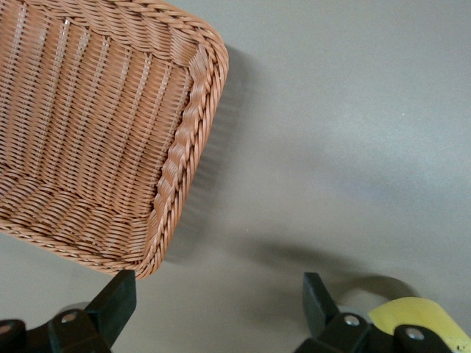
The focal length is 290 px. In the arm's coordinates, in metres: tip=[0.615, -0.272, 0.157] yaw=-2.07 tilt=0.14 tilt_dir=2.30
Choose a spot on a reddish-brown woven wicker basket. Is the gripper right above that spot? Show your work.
Reddish-brown woven wicker basket: at (180, 158)
Going straight down, the gripper lands at: (235, 204)
Gap right in the image ≈ -0.041 m
Gap up in the image ≈ 0.062 m
Image right, in the arm's axes = (cos(yaw), sin(yaw)) = (cos(-2.07), sin(-2.07)) = (-0.479, -0.878)
Image up, in the arm's axes = (-sin(yaw), cos(yaw)) = (0.878, -0.479)
Move = gap right × image right + gap up × image up = -0.041 × (-0.479, -0.878) + 0.062 × (0.878, -0.479) = (0.074, 0.006) m
New position = tip + move = (0.615, -0.272) + (0.074, 0.006) = (0.689, -0.266) m
Length of the move = √(0.074² + 0.006²) = 0.074 m
Lined up (within 0.02 m)? 0.074 ≥ 0.02, so no
